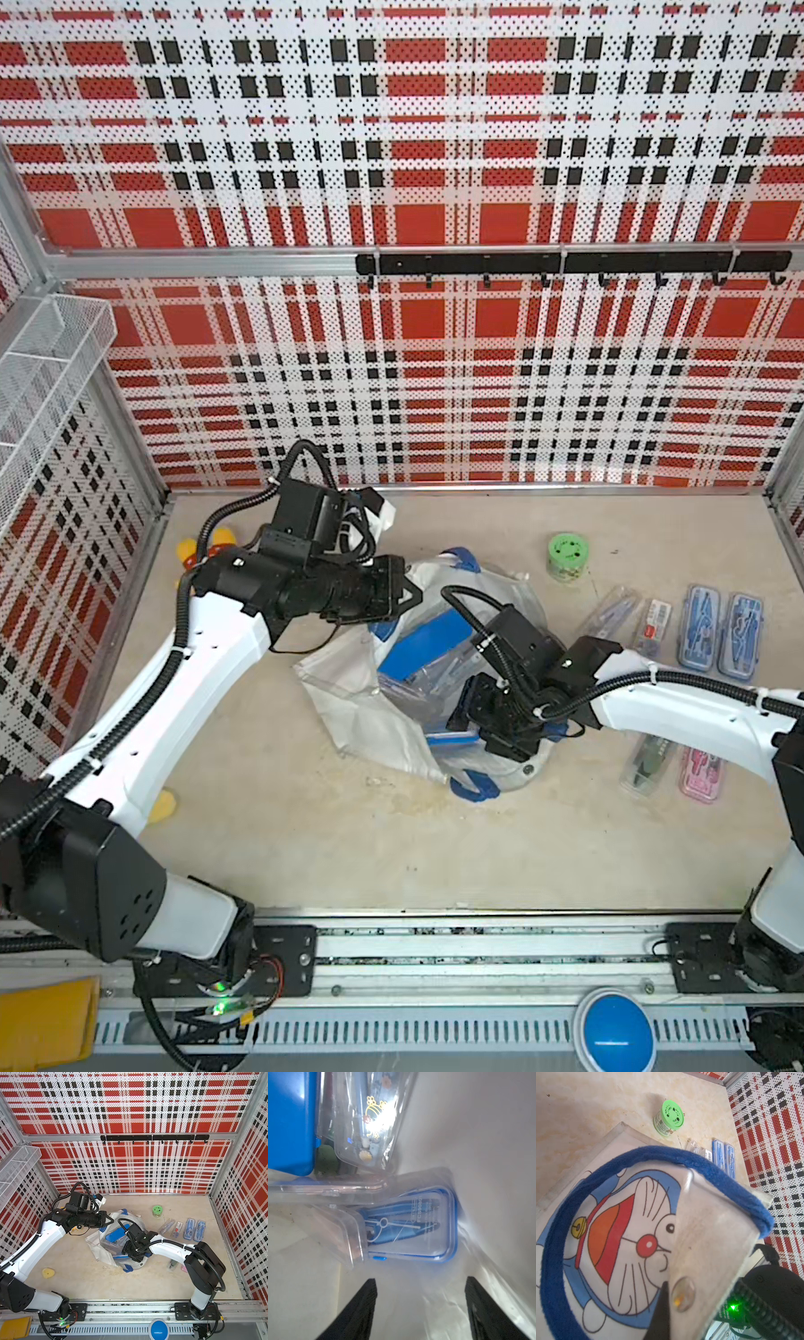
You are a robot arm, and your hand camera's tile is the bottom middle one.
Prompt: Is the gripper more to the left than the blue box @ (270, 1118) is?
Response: No

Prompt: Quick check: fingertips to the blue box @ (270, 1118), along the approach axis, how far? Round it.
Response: 0.07 metres

